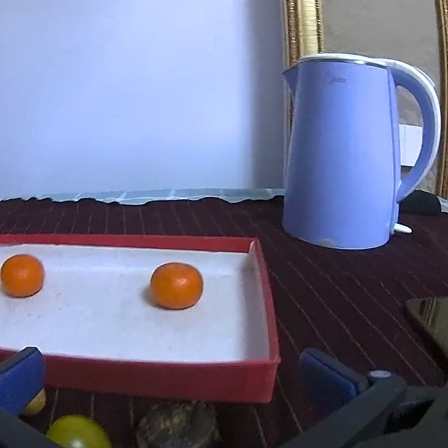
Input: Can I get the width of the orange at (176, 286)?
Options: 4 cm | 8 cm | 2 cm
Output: 4 cm
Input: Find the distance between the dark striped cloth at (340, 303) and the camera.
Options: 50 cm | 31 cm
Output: 31 cm
